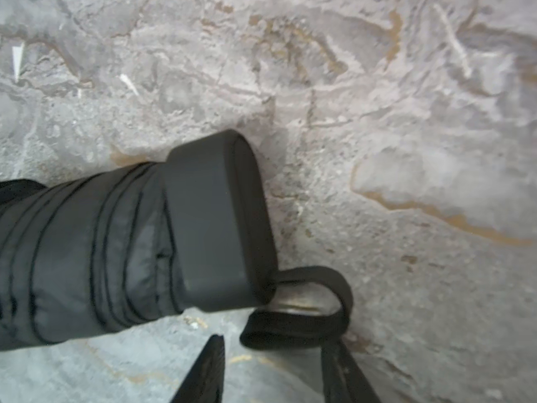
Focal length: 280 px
(1) how far is the black umbrella seen at 64,247 away from the gripper tips
Solution: around 8.2 centimetres
